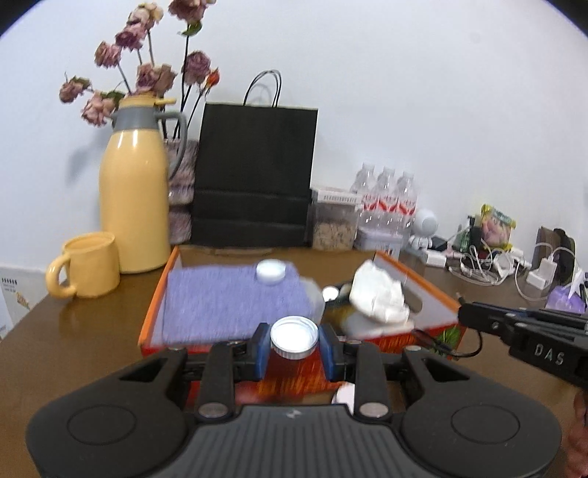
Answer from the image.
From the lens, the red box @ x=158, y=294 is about 9.4 in away.
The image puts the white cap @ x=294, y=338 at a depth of 5.3 in.
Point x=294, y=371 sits 8.2 in from the camera.
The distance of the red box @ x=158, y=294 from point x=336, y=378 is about 8.0 in.
